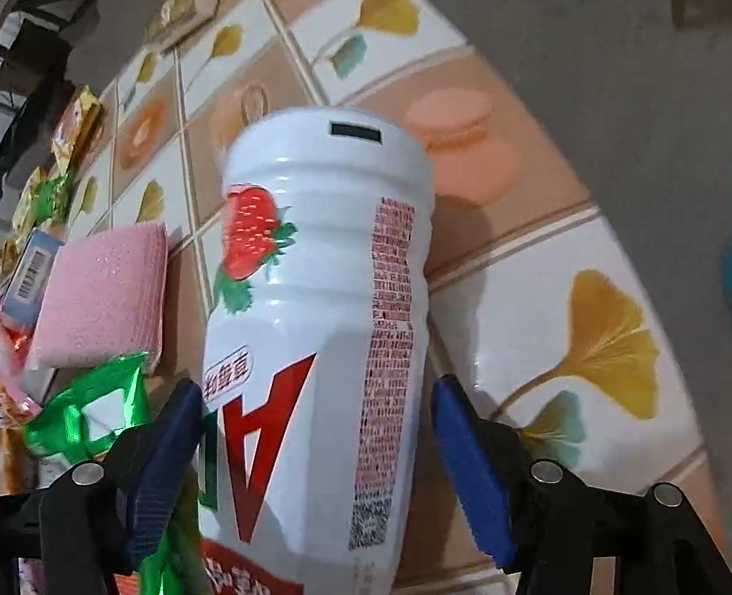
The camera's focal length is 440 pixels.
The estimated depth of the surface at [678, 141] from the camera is 50.2 centimetres.
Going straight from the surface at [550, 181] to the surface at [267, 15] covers 24.3 centimetres.
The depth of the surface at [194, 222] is 25.0 centimetres.
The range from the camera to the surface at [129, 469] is 7.4 centimetres.
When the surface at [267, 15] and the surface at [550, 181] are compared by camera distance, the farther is the surface at [267, 15].
